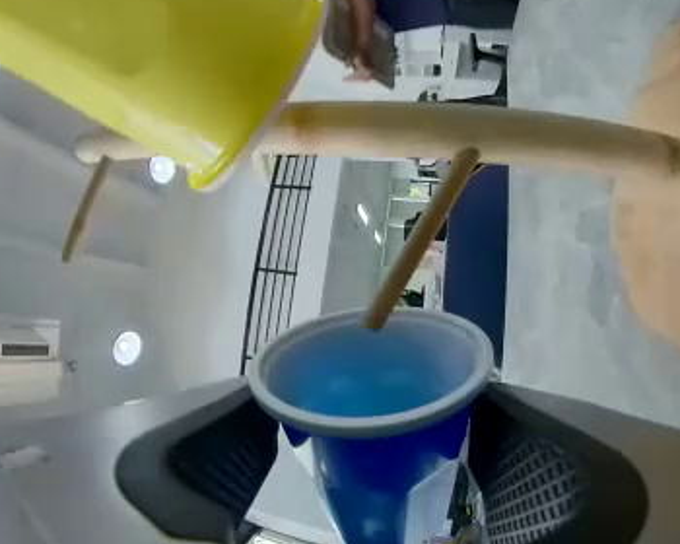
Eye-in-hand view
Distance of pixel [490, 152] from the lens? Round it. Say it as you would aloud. nine centimetres
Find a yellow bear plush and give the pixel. not in frame
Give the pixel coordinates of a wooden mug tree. [490, 136]
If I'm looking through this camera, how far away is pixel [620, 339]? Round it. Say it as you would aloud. fourteen centimetres
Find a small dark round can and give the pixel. not visible
